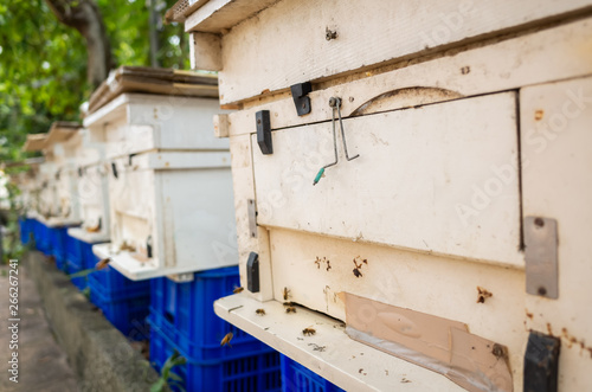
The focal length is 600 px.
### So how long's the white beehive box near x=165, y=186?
~0.45 meters.

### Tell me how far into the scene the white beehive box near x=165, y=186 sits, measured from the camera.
~1.38 meters.

